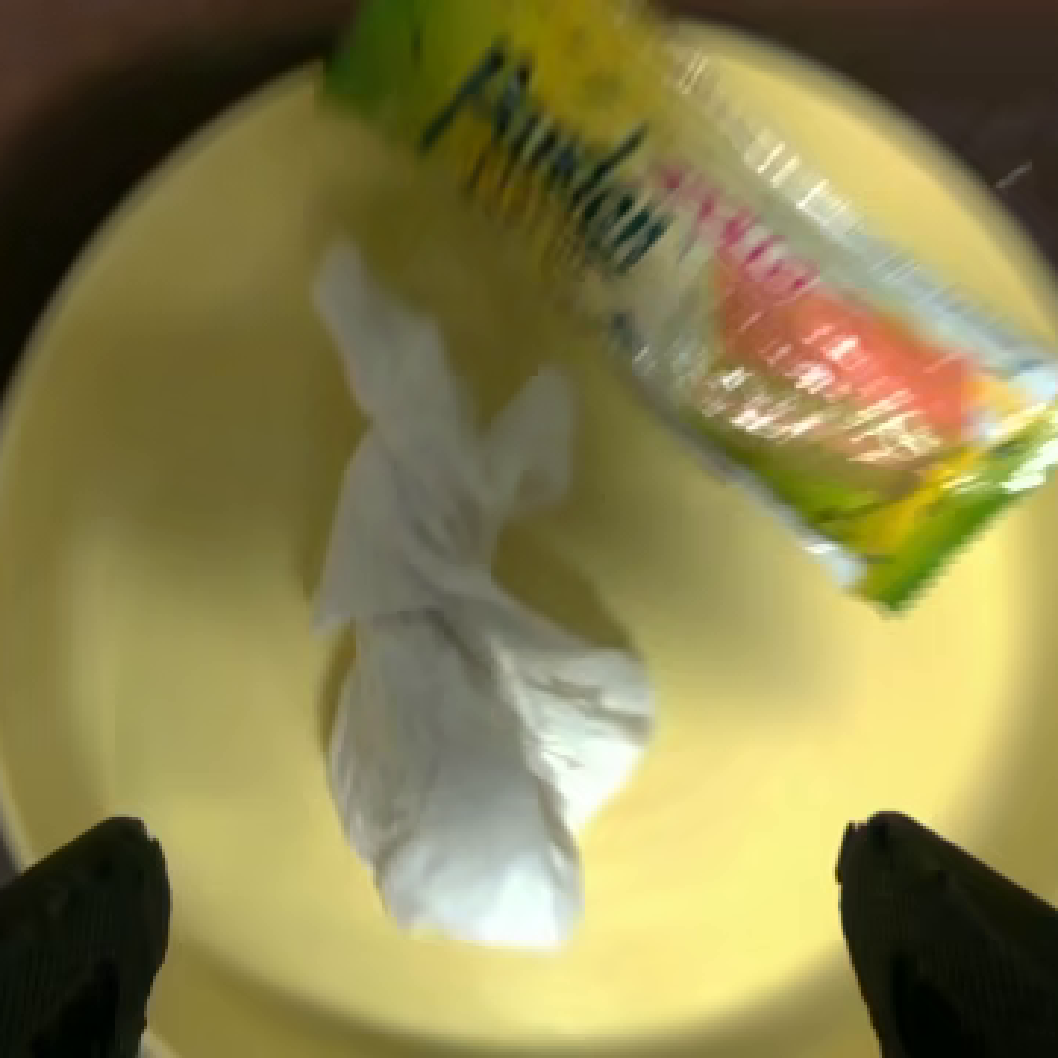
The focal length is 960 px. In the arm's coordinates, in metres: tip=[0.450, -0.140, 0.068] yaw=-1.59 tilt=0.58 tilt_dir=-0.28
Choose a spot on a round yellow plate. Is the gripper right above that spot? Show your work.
Round yellow plate: at (956, 715)
Where the gripper would land: (429, 777)
Offset right in the picture ~ 0.095 m
Offset up in the picture ~ 0.010 m
Picture right, in the arm's axes = (cos(yaw), sin(yaw)) = (cos(-1.59), sin(-1.59)) = (-0.019, -1.000)
Picture up, in the arm's axes = (-sin(yaw), cos(yaw)) = (1.000, -0.019)
Move = offset right * picture right + offset up * picture up = 0.095 * (-0.019, -1.000) + 0.010 * (1.000, -0.019) = (0.008, -0.095) m
New position = tip + move = (0.450, -0.140) + (0.008, -0.095) = (0.458, -0.235) m
Distance to move = sqrt(0.008**2 + (-0.095)**2) = 0.095 m
Lined up (within 0.02 m)? 0.095 >= 0.02, so no
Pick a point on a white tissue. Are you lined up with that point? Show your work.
White tissue: at (495, 721)
Where the gripper would land: (429, 777)
Offset right in the picture ~ 0.011 m
Offset up in the picture ~ 0.009 m
Picture right, in the arm's axes = (cos(yaw), sin(yaw)) = (cos(-1.59), sin(-1.59)) = (-0.019, -1.000)
Picture up, in the arm's axes = (-sin(yaw), cos(yaw)) = (1.000, -0.019)
Move = offset right * picture right + offset up * picture up = 0.011 * (-0.019, -1.000) + 0.009 * (1.000, -0.019) = (0.009, -0.011) m
New position = tip + move = (0.450, -0.140) + (0.009, -0.011) = (0.459, -0.151) m
Distance to move = sqrt(0.009**2 + (-0.011)**2) = 0.014 m
Lined up (within 0.02 m)? 0.014 < 0.02, so yes
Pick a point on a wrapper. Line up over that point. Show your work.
Wrapper: at (880, 407)
Where the gripper would land: (429, 777)
Offset right in the picture ~ 0.074 m
Offset up in the picture ~ 0.062 m
Picture right, in the arm's axes = (cos(yaw), sin(yaw)) = (cos(-1.59), sin(-1.59)) = (-0.019, -1.000)
Picture up, in the arm's axes = (-sin(yaw), cos(yaw)) = (1.000, -0.019)
Move = offset right * picture right + offset up * picture up = 0.074 * (-0.019, -1.000) + 0.062 * (1.000, -0.019) = (0.061, -0.075) m
New position = tip + move = (0.450, -0.140) + (0.061, -0.075) = (0.511, -0.215) m
Distance to move = sqrt(0.061**2 + (-0.075)**2) = 0.097 m
Already lined up (within 0.02 m)? 0.097 >= 0.02, so no
